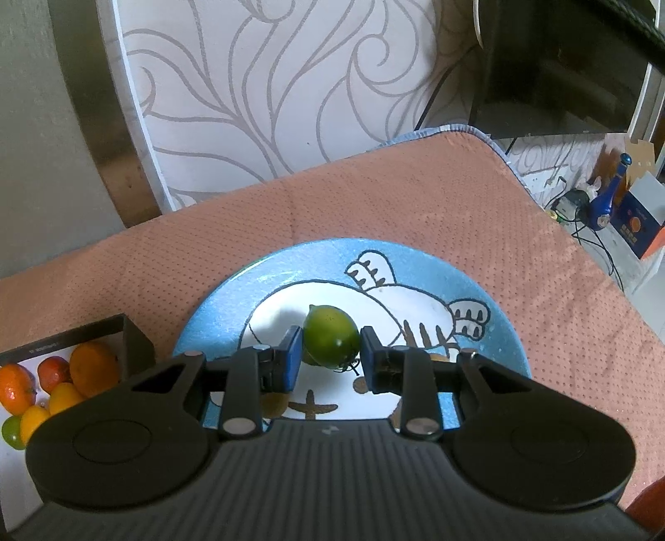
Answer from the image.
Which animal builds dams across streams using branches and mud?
The beaver.
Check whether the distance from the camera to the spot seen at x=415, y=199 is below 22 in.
yes
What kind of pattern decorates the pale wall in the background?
The pale wall is decorated with a grey pattern of swirling, curling lines.
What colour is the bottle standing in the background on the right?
The bottle is blue.
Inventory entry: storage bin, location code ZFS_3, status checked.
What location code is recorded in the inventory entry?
ZFS_3
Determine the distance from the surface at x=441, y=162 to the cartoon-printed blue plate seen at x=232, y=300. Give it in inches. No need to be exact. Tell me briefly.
12 in or so.
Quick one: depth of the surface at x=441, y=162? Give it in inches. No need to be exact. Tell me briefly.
Roughly 14 in from the viewpoint.
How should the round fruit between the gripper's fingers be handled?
Grip it gently to avoid bruising it.
